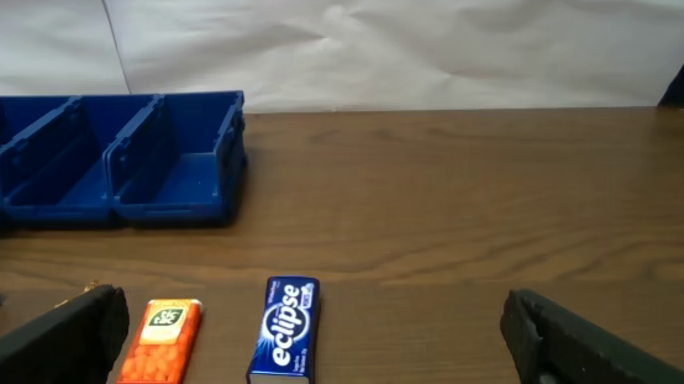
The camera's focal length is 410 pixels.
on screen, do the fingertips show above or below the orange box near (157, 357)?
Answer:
above
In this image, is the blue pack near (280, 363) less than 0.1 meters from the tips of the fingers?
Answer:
no
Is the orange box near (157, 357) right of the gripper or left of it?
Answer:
left
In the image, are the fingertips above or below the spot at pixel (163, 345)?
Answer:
above
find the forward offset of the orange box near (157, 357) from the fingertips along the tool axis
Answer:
0.089 meters
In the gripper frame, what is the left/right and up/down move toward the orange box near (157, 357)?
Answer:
left 0.103 meters, down 0.150 meters
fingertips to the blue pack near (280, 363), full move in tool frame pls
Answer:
left 0.025 meters, down 0.147 meters, forward 0.084 meters
